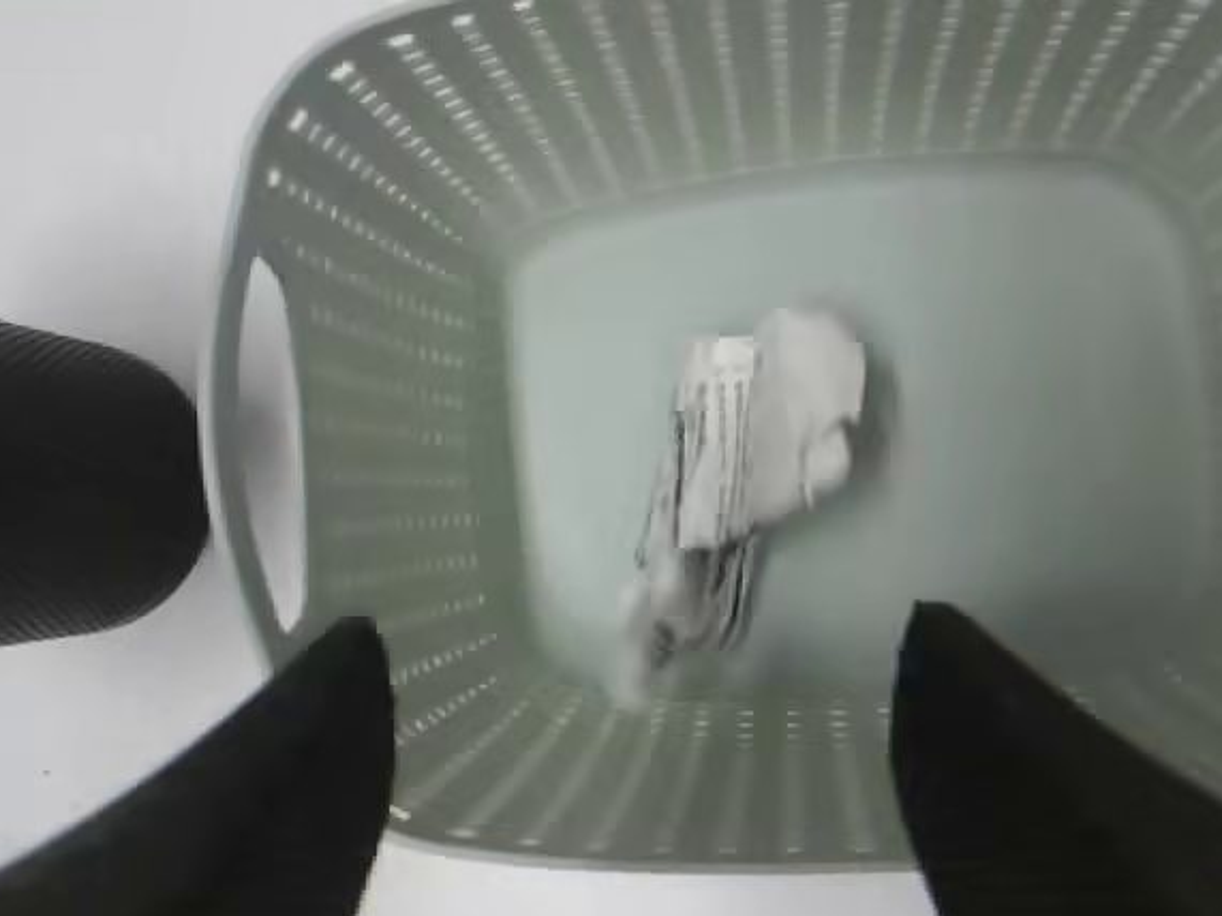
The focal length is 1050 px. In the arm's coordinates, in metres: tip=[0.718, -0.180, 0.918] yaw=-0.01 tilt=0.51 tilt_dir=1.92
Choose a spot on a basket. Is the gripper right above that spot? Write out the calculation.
Basket: at (349, 322)
Where the gripper would land: (739, 604)
Error right in the image ≈ -0.073 m
Error up in the image ≈ 0.059 m
Image right, in the arm's axes = (cos(yaw), sin(yaw)) = (cos(-0.01), sin(-0.01)) = (1.000, -0.010)
Image up, in the arm's axes = (-sin(yaw), cos(yaw)) = (0.010, 1.000)
Move = error right · image right + error up · image up = -0.073 · (1.000, -0.010) + 0.059 · (0.010, 1.000) = (-0.072, 0.060) m
New position = tip + move = (0.718, -0.180) + (-0.072, 0.060) = (0.646, -0.120) m
Length of the move = √((-0.072)² + 0.060²) = 0.094 m
Lined up (within 0.02 m)? 0.094 ≥ 0.02, so no
